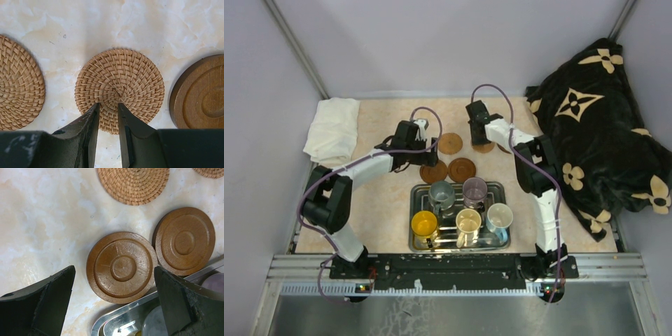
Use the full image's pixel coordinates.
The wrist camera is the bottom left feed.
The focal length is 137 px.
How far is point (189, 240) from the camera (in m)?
0.220
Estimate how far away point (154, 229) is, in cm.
21.4
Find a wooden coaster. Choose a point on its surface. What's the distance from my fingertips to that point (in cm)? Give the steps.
Where the fingertips would meet: pixel (114, 269), depth ≈ 14.9 cm
Wooden coaster: pixel (121, 267), depth ≈ 20.5 cm
Ahead = object depth − fingertip depth = 20.5 − 14.9 = 5.6 cm
Right of the fingertips ≈ 1.1 cm
Down from the fingertips ≈ 0.4 cm
Total distance = √(ahead² + right² + down²) = √(5.6² + 1.1² + 0.4²) = 5.7 cm
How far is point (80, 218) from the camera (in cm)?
18.8
